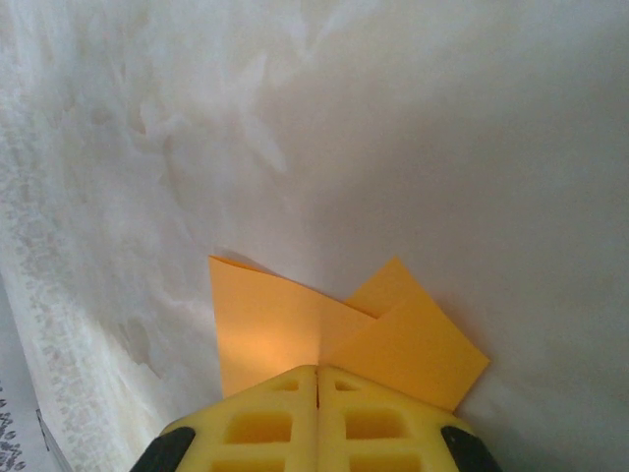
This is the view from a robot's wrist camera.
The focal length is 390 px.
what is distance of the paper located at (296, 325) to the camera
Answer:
About 0.093 metres.
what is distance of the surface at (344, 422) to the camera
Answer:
About 0.067 metres.
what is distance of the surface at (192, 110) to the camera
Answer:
About 0.107 metres.
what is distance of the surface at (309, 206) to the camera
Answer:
About 0.083 metres.
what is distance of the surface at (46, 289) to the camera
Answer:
About 0.328 metres.
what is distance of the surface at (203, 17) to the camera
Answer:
About 0.094 metres.
